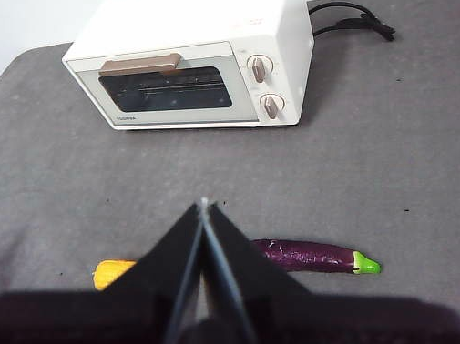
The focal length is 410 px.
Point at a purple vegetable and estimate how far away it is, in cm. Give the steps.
Pixel: (309, 256)
Endpoints: (316, 242), (316, 271)
Size in pixels = 271 - 242 = 29 px
True size ≈ 3.4 cm
Depth = focal length * true size / size in pixels = 410 * 3.4 / 29 = 48.1 cm
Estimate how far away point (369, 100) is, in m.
0.663
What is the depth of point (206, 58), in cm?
58.2
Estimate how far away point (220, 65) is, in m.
0.587
